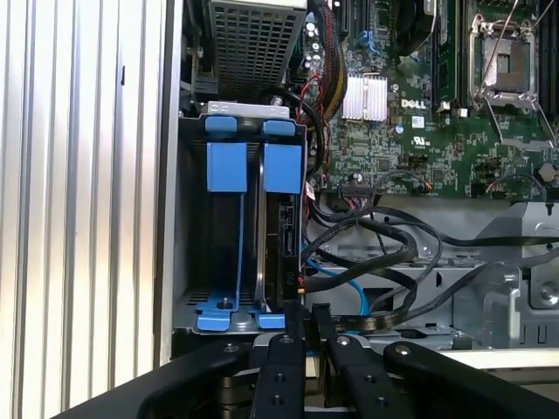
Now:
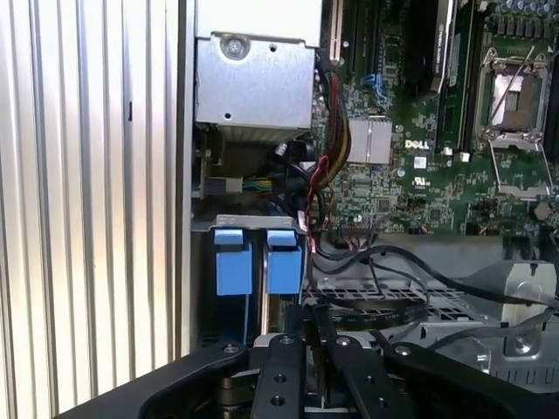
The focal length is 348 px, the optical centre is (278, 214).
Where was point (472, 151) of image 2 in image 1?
[470, 107]
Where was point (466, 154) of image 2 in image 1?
[464, 110]
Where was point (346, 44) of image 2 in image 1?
[337, 4]
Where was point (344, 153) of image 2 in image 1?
[340, 91]
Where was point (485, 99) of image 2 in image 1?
[476, 61]
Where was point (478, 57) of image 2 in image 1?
[466, 21]
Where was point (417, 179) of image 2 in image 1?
[416, 139]
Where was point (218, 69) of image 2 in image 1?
out of view
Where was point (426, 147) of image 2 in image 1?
[423, 106]
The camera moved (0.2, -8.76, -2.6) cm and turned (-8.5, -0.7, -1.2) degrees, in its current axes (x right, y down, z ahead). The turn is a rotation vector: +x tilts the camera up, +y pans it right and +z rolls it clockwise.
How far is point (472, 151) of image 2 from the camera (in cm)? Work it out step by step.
Match in image 1: (470, 107)
Lens distortion: small
Without the rotation = (470, 107) rotated by (8.5, 0.7, 1.2) degrees = (490, 51)
Disparity in y = 51 - 151 = -100 px
Pixels from centre = 51 - 214 = -163 px
Depth = (focal length * move down - pixels from centre * move ahead) / disparity = (348 * (-8.76) - (-163) * (-2.6)) / (-100) = (-3048.48 - 423.8) / (-100) = -3472.28 / (-100) = 34.7 cm
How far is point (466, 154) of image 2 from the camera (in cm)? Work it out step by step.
Match in image 1: (464, 110)
Lens distortion: small
Without the rotation = (464, 110) rotated by (8.5, 0.7, 1.2) degrees = (483, 54)
Disparity in y = 54 - 154 = -100 px
Pixels from centre = 54 - 214 = -160 px
Depth = (focal length * move down - pixels from centre * move ahead) / disparity = (348 * (-8.76) - (-160) * (-2.6)) / (-100) = (-3048.48 - 416) / (-100) = -3464.48 / (-100) = 34.6 cm
